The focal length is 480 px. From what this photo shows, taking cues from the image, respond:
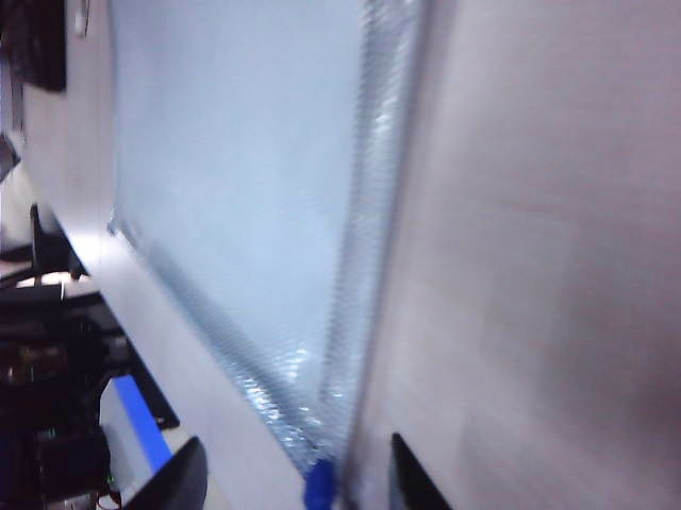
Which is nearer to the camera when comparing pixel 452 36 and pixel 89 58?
pixel 452 36

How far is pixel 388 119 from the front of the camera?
140 millimetres

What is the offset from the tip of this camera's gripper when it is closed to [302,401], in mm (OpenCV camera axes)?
(-8, 21, 95)

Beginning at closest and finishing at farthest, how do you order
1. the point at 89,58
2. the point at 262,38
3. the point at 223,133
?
the point at 262,38, the point at 223,133, the point at 89,58

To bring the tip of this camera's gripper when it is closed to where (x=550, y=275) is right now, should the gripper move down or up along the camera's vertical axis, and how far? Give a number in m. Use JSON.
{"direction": "up", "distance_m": 0.032}

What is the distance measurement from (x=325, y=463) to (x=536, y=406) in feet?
0.28

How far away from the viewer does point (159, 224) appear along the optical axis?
0.33 meters

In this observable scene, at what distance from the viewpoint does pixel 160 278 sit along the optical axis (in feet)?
1.10

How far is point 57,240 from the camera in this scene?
1.77 meters

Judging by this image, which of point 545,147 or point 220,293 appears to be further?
point 220,293

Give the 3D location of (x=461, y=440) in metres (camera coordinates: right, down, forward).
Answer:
(0.030, 0.049, 0.127)

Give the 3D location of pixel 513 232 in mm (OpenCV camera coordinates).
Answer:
(38, -5, 110)

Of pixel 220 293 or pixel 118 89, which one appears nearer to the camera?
pixel 220 293

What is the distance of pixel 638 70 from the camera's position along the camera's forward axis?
3.44 inches

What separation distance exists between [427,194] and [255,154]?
10.2cm

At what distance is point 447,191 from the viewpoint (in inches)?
4.93

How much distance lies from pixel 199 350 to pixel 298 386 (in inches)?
4.46

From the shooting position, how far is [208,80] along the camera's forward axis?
0.24 m

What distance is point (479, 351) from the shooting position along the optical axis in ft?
0.40

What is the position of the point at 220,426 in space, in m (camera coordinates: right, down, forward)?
(-0.068, 0.094, 0.264)

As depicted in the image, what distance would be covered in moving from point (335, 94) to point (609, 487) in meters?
0.13

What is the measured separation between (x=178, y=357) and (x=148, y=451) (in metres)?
0.17

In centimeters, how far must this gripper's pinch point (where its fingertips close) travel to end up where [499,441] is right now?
5.1

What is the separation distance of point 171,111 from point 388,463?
238 mm

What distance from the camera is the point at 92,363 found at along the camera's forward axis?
180.1 cm

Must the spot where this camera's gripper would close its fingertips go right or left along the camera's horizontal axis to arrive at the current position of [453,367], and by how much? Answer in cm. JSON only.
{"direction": "right", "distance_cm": 3.7}

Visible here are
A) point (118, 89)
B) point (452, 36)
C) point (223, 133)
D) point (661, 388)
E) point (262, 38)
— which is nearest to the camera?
point (661, 388)
